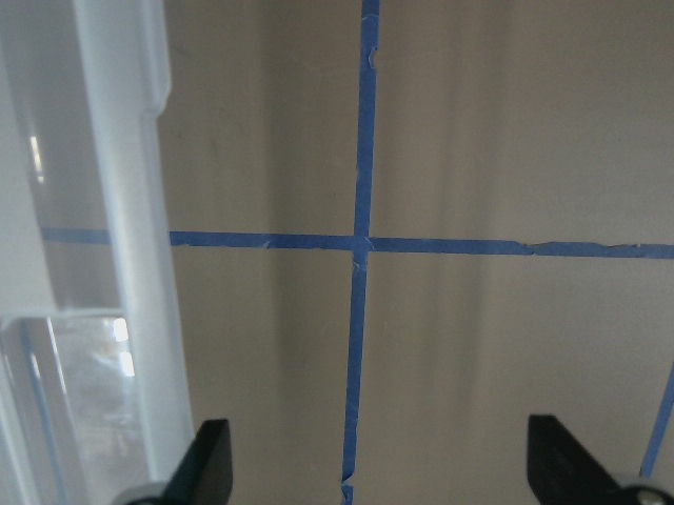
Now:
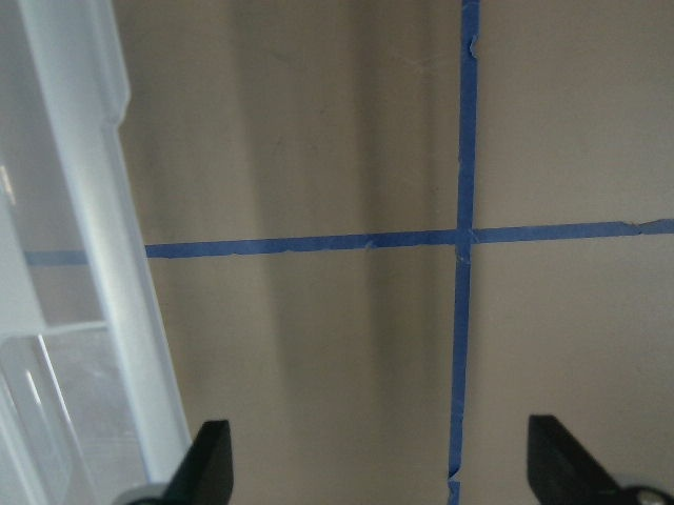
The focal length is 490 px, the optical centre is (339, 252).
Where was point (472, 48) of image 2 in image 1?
[371, 59]
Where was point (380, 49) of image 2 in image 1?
[281, 53]
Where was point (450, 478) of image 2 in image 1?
[343, 482]
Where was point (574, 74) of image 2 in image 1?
[470, 93]
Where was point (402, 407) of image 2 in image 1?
[298, 408]
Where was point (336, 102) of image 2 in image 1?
[237, 101]
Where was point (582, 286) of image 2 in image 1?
[476, 301]
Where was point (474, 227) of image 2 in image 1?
[370, 235]
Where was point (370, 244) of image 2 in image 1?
[268, 244]
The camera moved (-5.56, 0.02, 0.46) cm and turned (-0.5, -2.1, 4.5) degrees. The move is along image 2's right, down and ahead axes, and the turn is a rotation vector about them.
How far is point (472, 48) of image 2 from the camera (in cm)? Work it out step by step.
Same point in image 1: (371, 59)
Lens distortion: small
With the camera's turn undone = (371, 59) rotated by (0.5, 2.1, -4.5) degrees = (374, 51)
Disparity in x = 374 - 472 = -98 px
Pixels from centre = 374 - 339 = 35 px
Depth = (focal length * move right - pixels from centre * move ahead) / disparity = (490 * (-5.56) - 35 * 0.46) / (-98) = (-2724.4 - 16.1) / (-98) = -2740.5 / (-98) = 28.0 cm
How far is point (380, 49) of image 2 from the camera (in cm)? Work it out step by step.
Same point in image 1: (281, 53)
Lens distortion: small
With the camera's turn undone = (281, 53) rotated by (0.5, 2.1, -4.5) degrees = (283, 53)
Disparity in x = 283 - 380 = -97 px
Pixels from centre = 283 - 339 = -56 px
Depth = (focal length * move right - pixels from centre * move ahead) / disparity = (490 * (-5.56) - (-56) * 0.46) / (-97) = (-2724.4 - (-25.76)) / (-97) = -2698.64 / (-97) = 27.8 cm
